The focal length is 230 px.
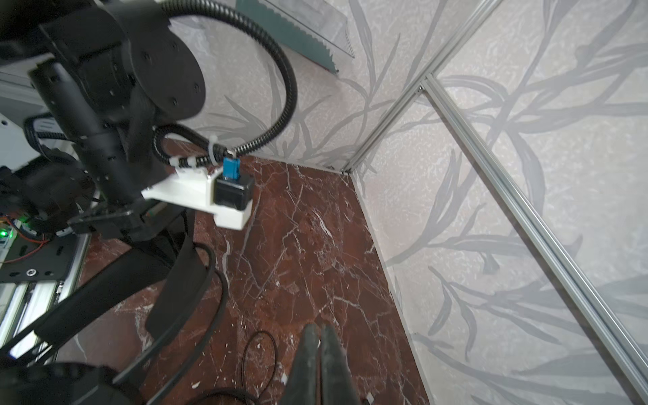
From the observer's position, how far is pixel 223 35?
513mm

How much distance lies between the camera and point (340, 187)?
83.8 cm

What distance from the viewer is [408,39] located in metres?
0.60

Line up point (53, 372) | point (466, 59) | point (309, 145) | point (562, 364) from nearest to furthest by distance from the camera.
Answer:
point (53, 372)
point (562, 364)
point (466, 59)
point (309, 145)

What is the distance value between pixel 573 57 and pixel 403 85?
14.28 inches

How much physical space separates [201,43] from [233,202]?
0.49 meters

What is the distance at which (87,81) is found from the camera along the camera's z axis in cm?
15.4

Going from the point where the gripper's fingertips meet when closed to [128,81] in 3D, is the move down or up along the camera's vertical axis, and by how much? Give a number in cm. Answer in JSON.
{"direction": "up", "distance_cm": 12.5}

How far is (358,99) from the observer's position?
71.9 cm

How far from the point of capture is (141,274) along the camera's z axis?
256 millimetres

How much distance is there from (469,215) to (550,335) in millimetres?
256

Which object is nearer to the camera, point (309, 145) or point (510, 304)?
point (510, 304)

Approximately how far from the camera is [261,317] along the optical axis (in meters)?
0.48

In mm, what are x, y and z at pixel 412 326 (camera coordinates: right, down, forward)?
(286, 337, 668)

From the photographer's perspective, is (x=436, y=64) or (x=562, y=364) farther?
(x=436, y=64)

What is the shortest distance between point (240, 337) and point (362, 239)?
454mm

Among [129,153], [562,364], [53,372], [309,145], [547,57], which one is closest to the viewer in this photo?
[53,372]

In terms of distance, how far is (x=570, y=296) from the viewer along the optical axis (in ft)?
1.27

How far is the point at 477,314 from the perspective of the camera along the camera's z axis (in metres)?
0.54

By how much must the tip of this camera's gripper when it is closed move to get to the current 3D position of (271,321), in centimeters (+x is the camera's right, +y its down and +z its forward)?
(-9.3, 18.3, 39.3)

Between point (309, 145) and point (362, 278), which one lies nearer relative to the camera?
point (362, 278)

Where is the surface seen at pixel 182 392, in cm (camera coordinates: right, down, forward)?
(-21.3, 28.4, 36.6)

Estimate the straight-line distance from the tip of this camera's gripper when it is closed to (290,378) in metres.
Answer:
0.03

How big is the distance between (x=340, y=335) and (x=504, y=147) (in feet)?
1.82

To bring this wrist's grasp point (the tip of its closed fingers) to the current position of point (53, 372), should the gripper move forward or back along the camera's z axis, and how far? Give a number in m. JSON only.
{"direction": "forward", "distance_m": 0.031}

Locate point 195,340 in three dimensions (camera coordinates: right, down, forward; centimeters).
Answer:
(-21.4, 22.8, 40.8)

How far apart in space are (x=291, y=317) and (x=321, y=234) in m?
0.24
